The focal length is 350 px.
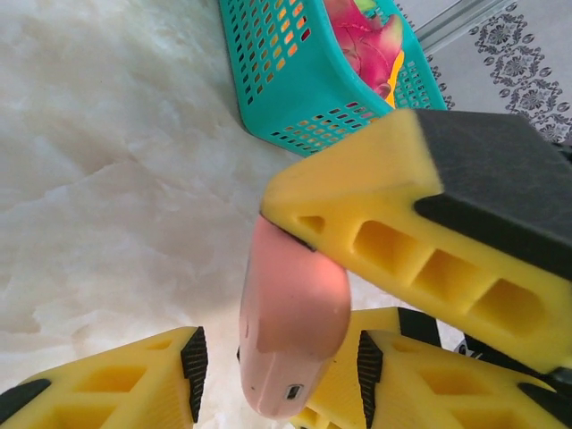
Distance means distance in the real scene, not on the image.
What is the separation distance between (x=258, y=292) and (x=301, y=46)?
7.55 inches

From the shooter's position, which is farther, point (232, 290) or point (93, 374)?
point (232, 290)

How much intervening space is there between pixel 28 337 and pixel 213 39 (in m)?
0.262

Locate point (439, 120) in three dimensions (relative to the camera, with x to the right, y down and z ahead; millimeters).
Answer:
(35, -22, 78)

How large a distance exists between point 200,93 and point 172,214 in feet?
0.355

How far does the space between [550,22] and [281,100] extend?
1.719ft

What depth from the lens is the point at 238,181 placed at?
256mm

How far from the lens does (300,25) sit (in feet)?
0.742

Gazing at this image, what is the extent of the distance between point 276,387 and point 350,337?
2.35 inches

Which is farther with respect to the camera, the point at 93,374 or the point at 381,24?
the point at 381,24

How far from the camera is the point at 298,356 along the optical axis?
73 mm

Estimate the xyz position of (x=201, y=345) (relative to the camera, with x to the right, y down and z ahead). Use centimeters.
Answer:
(-2.0, 3.2, 8.9)

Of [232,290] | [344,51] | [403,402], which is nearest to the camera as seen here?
[403,402]

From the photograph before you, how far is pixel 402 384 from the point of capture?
0.204 ft

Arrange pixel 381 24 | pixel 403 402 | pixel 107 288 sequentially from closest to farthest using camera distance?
pixel 403 402 < pixel 107 288 < pixel 381 24

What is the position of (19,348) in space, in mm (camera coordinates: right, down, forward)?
(-96, 48, 128)

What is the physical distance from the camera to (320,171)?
3.00 inches

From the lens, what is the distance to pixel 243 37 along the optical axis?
283 millimetres

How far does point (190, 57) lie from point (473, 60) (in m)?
0.518

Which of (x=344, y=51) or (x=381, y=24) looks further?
(x=381, y=24)

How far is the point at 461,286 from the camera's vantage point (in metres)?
0.063

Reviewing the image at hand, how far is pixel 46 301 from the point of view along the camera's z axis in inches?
5.49

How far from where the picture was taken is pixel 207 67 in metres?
0.280
